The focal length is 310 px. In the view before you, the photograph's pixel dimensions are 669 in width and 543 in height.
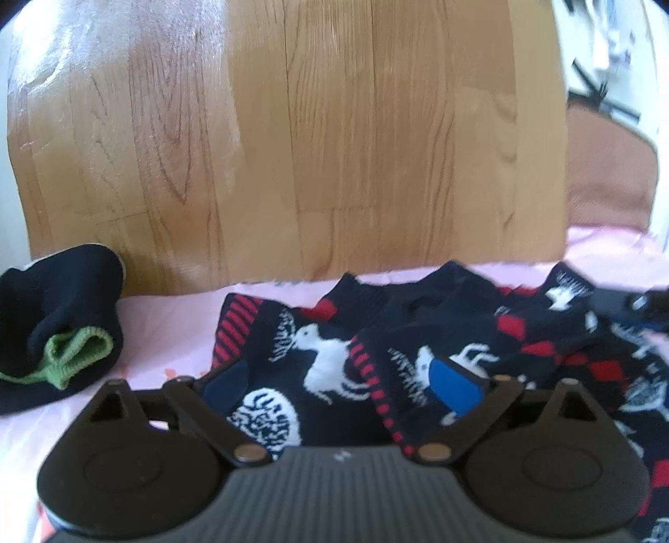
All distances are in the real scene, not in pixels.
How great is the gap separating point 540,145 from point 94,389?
523 millimetres

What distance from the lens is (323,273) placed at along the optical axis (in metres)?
0.351

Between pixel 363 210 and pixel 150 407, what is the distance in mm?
288

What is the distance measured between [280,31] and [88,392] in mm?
364

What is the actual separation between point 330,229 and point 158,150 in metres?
0.210

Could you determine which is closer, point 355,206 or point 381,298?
point 381,298

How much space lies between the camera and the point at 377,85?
267mm

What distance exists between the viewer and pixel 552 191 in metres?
0.326

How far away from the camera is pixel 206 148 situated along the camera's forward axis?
278mm

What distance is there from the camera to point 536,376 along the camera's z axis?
15.3cm

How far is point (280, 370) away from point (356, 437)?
67mm

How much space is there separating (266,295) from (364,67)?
255 millimetres

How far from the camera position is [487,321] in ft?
0.663

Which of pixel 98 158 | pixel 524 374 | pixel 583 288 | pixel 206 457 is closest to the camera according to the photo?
pixel 206 457

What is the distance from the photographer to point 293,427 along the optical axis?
0.151 meters

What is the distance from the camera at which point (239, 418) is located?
0.156 m

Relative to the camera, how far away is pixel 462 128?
293mm

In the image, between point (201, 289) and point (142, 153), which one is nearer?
point (142, 153)

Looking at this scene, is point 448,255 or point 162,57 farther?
point 448,255

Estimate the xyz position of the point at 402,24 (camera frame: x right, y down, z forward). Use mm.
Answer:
(63, -268, 233)

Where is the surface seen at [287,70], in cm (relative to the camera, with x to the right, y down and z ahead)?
(-5.2, -21.0, 25.0)

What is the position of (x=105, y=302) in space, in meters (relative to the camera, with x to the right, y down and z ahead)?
(-0.191, 0.013, 0.202)

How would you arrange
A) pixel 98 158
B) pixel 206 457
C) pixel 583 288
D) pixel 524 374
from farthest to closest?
pixel 98 158 > pixel 583 288 > pixel 524 374 > pixel 206 457
